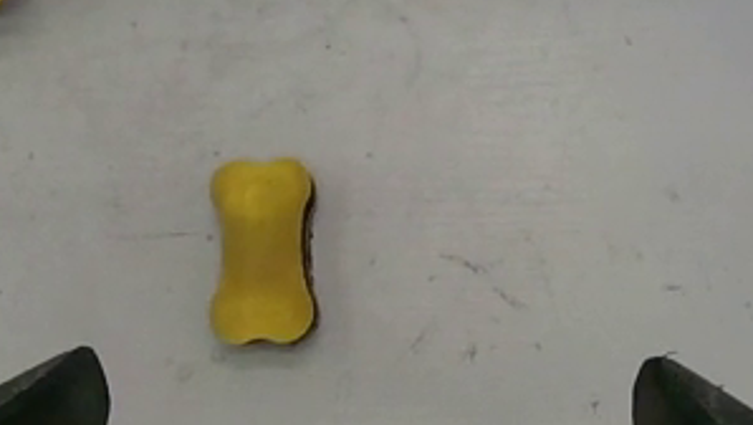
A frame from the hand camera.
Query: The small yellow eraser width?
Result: 3.3 centimeters.
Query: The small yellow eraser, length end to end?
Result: 6.9 centimeters.
